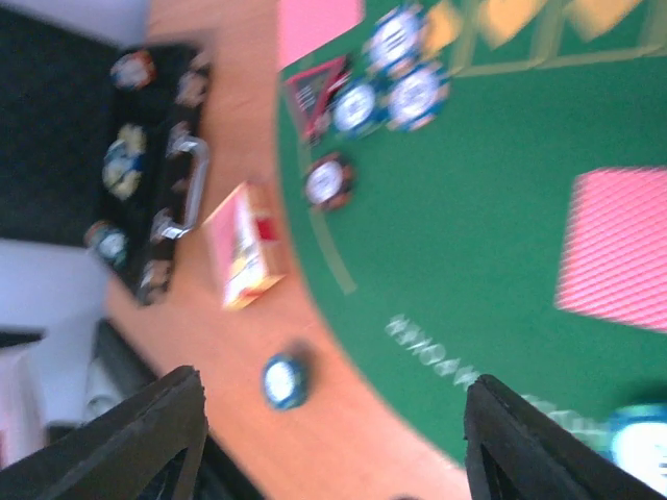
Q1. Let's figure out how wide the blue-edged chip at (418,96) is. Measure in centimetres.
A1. Probably around 4.4 centimeters.

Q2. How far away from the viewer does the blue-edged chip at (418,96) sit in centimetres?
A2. Roughly 24.4 centimeters.

